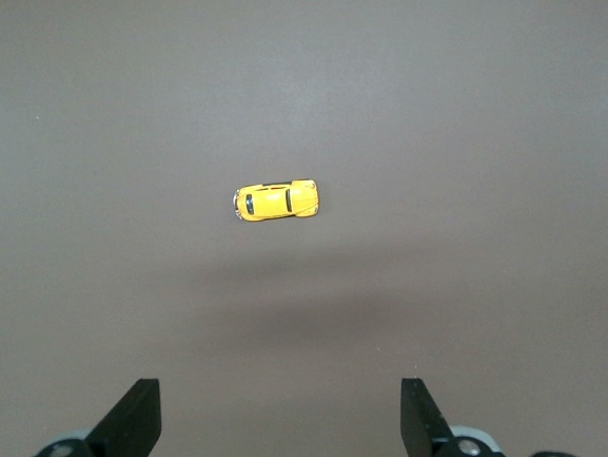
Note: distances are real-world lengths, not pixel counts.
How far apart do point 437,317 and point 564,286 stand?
18.3 cm

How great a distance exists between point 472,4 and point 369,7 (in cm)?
13.0

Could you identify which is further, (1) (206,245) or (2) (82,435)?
(2) (82,435)

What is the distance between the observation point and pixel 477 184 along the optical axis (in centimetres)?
54.5

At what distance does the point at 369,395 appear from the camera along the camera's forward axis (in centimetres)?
59.3

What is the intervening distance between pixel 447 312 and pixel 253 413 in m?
0.317

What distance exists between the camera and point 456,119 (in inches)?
20.94

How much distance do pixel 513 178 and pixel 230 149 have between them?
0.381 metres

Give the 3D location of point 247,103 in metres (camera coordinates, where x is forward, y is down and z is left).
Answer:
(0.530, -0.161, 0.074)

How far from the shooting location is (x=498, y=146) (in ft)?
1.761

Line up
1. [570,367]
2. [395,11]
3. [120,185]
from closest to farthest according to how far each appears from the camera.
1. [395,11]
2. [120,185]
3. [570,367]

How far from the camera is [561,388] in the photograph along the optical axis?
59.1cm

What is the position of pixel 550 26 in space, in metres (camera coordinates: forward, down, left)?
(0.513, -0.256, -0.314)

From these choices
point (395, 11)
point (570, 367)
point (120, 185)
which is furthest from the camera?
point (570, 367)

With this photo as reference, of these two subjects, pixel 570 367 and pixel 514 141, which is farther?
pixel 570 367

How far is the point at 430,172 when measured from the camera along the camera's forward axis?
1.780 feet

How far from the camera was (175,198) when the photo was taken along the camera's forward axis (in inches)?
21.63

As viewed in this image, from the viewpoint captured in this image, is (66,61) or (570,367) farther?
(570,367)

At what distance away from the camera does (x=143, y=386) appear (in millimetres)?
142

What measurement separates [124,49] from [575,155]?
60.6cm

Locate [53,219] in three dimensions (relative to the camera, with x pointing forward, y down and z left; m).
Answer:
(0.554, -0.013, 0.341)

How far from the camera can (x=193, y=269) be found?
56.5 cm

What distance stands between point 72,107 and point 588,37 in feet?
2.201
